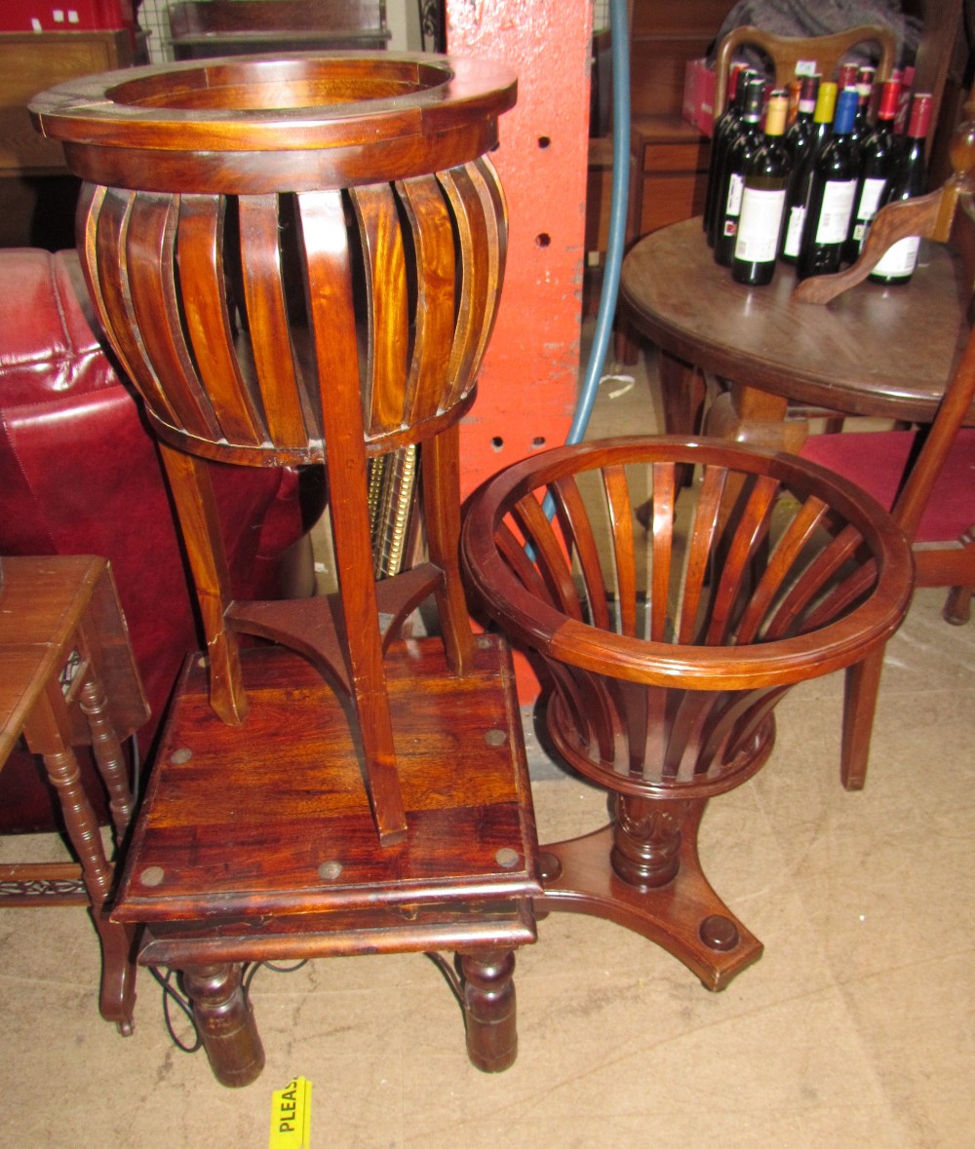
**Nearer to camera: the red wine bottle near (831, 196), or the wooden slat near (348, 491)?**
wooden slat

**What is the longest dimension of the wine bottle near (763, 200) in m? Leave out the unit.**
0.28

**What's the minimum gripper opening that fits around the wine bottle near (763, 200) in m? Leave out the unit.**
0.06

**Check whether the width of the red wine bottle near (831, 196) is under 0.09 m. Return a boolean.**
true

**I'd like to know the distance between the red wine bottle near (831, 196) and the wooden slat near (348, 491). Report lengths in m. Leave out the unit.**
1.00

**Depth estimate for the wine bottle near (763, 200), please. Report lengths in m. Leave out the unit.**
1.90

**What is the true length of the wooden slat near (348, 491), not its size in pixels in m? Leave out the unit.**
0.62

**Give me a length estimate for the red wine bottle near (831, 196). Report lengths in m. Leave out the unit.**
0.27

